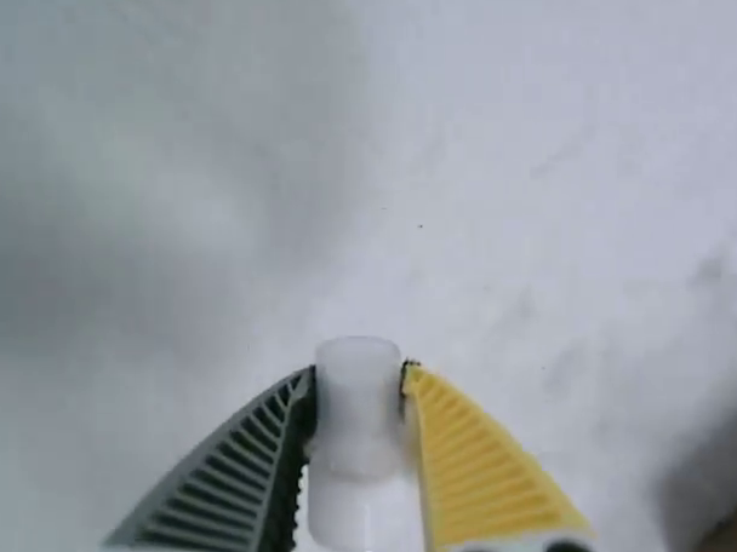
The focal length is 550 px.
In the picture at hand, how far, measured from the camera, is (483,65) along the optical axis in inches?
5.05

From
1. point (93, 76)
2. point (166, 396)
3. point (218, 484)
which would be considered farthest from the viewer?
point (166, 396)

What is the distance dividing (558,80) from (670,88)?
27 mm

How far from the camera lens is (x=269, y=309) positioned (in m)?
0.159

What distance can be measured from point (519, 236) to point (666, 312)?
51mm

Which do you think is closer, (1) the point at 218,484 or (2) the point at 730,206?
(1) the point at 218,484

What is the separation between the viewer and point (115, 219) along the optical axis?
0.145m

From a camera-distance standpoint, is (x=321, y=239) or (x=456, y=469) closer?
(x=456, y=469)

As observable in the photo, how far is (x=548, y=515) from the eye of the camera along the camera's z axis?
8.4cm

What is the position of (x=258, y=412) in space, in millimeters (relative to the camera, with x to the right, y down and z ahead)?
(-21, 26, 105)

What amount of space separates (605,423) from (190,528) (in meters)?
0.143

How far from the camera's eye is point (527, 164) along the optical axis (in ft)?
0.458

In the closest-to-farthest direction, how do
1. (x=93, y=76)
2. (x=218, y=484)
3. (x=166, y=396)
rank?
(x=218, y=484)
(x=93, y=76)
(x=166, y=396)

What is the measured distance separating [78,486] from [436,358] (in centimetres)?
13.3

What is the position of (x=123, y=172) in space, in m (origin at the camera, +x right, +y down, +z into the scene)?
(-0.062, -0.026, 0.139)

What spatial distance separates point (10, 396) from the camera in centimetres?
17.0

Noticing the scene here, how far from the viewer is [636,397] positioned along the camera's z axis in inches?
6.92

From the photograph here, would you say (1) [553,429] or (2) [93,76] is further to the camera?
(1) [553,429]

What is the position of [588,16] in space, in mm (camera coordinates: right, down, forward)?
(49, -58, 124)

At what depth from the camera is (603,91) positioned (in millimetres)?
131

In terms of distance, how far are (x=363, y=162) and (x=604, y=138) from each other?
59 mm

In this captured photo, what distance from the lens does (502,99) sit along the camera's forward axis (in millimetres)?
132

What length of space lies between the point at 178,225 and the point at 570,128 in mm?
103
